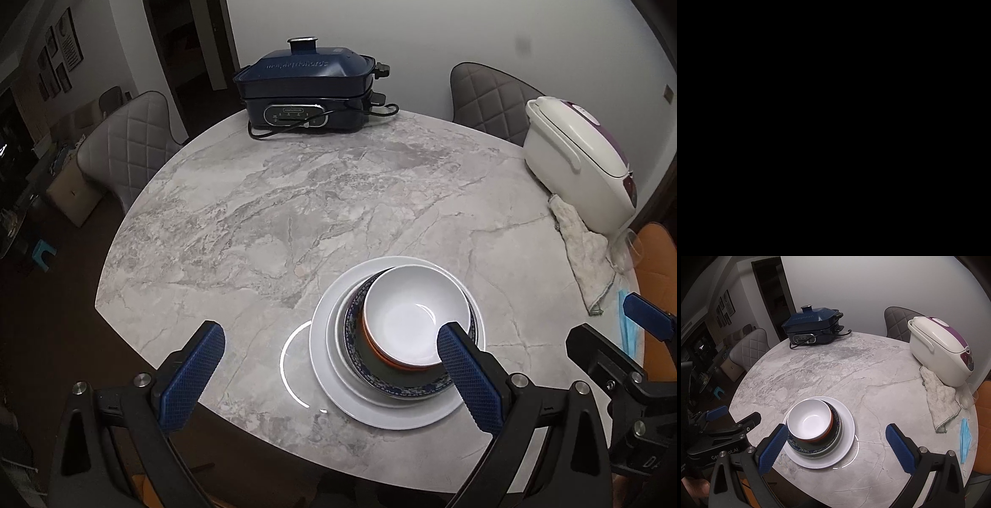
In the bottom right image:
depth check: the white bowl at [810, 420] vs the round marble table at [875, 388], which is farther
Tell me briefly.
Farther: the round marble table

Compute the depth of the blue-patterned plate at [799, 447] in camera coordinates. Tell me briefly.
Maybe 10.3 in.

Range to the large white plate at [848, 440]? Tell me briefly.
The depth is 11.4 in.

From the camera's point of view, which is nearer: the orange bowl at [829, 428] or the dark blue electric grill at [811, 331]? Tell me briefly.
That's the orange bowl.

